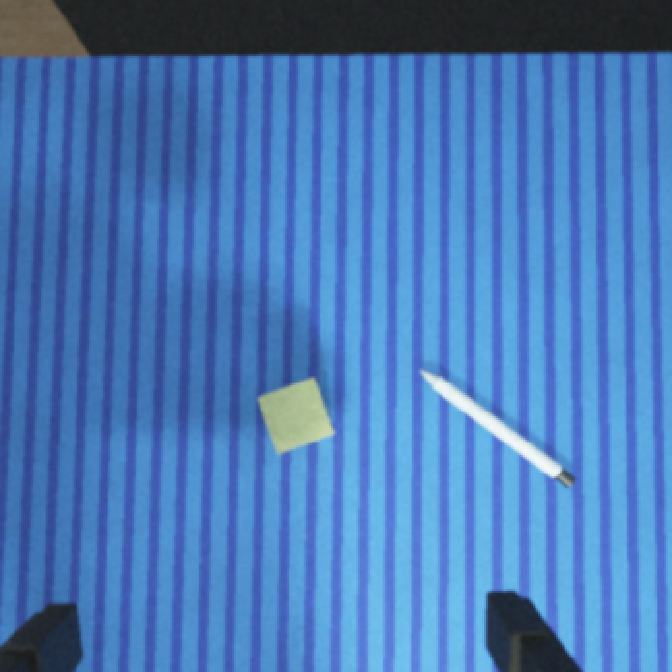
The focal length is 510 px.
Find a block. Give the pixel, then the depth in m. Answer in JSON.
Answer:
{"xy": [295, 415], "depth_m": 0.305}

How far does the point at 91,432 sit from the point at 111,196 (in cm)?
16.5

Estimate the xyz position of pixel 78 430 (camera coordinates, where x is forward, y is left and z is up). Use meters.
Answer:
(0.341, 0.176, -0.067)

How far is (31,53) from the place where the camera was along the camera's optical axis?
119.9cm

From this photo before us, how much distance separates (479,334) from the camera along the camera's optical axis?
0.35 m

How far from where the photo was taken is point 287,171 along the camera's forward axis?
1.225 ft

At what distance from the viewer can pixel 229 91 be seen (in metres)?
0.39

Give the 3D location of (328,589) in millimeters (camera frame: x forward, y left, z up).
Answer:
(319, 5, -169)

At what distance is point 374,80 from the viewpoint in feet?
1.26

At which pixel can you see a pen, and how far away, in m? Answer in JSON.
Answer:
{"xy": [500, 430], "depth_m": 0.329}

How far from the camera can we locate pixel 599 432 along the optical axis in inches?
13.27

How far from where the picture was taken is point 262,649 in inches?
12.30

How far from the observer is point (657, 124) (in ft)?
1.23
